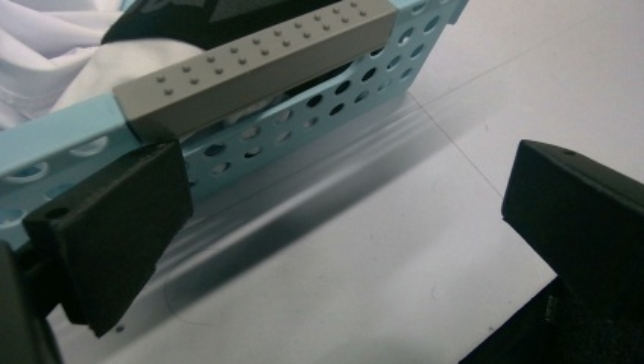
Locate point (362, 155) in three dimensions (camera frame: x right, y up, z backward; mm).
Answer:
(21, 14, -171)

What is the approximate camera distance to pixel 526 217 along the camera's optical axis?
0.084m

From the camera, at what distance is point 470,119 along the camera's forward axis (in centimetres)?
18.7

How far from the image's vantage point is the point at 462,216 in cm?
16.1

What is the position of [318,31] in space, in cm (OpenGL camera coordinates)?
(-0.1, 4.1, -8.8)

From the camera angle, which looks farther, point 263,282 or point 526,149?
point 263,282

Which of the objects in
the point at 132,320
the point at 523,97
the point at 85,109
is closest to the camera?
the point at 85,109

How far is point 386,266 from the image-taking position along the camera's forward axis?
5.80 inches

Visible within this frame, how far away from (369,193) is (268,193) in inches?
1.94

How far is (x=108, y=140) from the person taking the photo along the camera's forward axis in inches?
2.91

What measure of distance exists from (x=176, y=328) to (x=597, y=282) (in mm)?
135

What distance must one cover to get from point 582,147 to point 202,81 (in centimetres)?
20.7

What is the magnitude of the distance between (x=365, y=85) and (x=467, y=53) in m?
0.101

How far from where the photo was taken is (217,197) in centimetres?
15.4

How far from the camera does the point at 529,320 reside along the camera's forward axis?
14.2 centimetres

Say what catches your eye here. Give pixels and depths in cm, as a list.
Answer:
- basket (304, 132): 15.5 cm

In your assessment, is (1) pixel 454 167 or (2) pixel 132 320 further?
(1) pixel 454 167

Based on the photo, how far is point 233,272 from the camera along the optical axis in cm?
14.0
